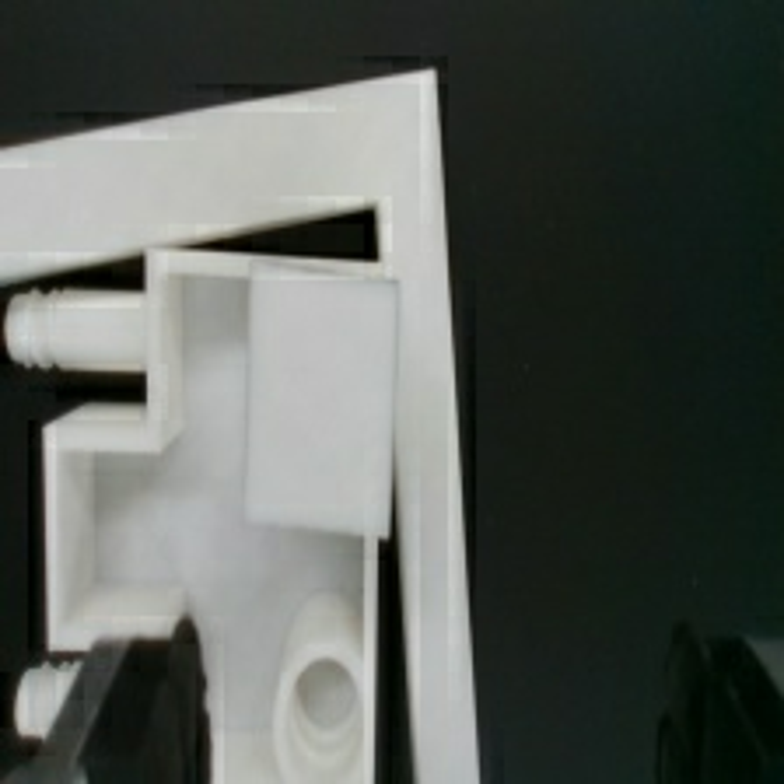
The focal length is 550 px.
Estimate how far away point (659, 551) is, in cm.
21.7
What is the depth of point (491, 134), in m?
0.200
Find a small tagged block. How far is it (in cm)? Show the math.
Location: (323, 376)
Edges: (250, 400), (393, 404)
Size in pixels = sqrt((393 - 250)**2 + (404 - 400)**2) = 143 px
True size ~ 2.9 cm
Depth = focal length * true size / size in pixels = 550 * 2.9 / 143 = 11.2 cm
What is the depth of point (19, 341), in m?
0.174
